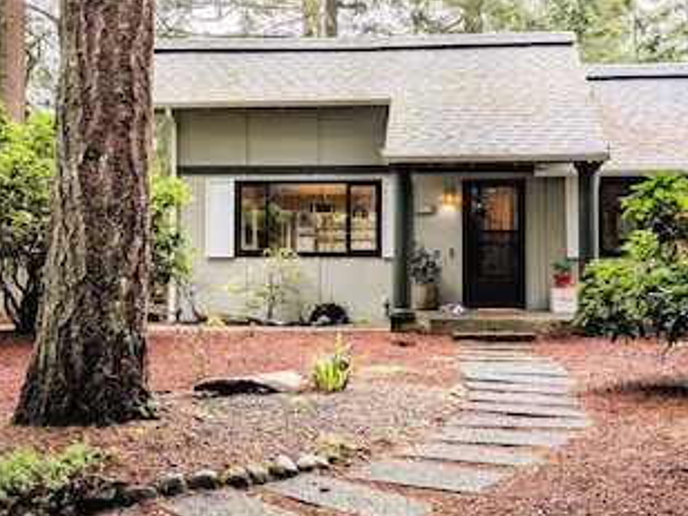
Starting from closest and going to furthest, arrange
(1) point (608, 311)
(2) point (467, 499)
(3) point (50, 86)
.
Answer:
(2) point (467, 499), (1) point (608, 311), (3) point (50, 86)

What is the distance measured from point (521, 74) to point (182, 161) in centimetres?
542

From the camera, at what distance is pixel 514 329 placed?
34.6 ft

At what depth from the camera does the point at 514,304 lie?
12.1m

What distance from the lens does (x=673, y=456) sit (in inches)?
155

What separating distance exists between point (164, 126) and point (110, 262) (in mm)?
8485

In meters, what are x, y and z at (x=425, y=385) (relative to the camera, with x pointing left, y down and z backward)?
(-0.67, 1.05, -6.79)

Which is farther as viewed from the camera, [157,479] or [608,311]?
[608,311]

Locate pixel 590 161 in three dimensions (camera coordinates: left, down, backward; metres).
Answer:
(-3.17, -1.24, -10.39)

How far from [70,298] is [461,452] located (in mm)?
2377

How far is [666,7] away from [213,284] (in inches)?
720

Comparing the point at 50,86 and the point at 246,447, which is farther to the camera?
the point at 50,86

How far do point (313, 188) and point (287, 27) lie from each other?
22.3ft

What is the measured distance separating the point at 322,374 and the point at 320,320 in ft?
18.5

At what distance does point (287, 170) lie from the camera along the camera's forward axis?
1223cm

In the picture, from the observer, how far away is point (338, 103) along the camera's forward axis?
11814mm

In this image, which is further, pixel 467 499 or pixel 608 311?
pixel 608 311

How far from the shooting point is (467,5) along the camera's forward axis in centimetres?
1670

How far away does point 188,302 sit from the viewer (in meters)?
12.2

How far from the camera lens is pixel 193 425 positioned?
471cm

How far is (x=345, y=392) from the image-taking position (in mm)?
6108

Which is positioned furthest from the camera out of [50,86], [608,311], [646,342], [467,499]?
[50,86]

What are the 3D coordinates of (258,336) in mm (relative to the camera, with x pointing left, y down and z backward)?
(1073, 966, -10122)
